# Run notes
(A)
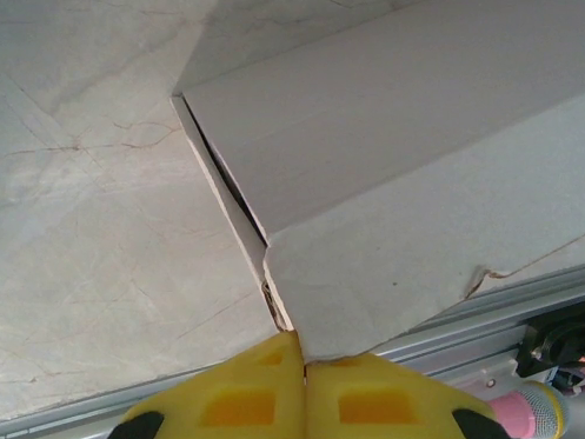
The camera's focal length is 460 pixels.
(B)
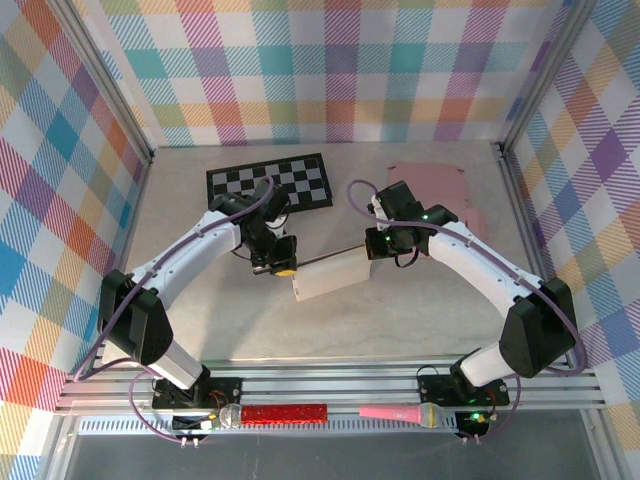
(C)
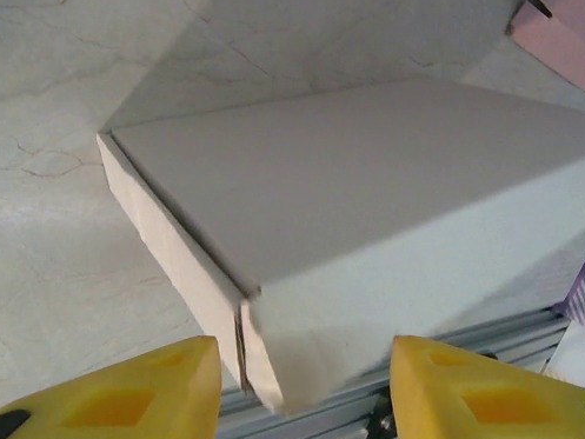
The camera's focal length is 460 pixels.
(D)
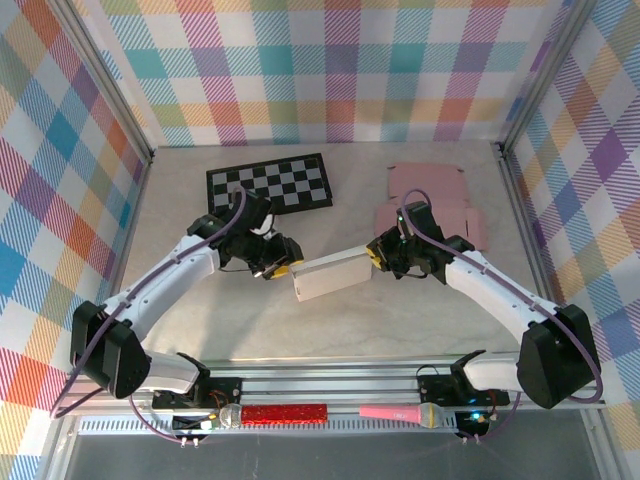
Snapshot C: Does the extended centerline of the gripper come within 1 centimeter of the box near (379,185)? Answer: nope
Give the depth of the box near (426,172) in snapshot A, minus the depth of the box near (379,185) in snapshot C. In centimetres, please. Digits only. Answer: -3.8
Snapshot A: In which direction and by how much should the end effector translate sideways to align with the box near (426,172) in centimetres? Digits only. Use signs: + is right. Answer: 2.5
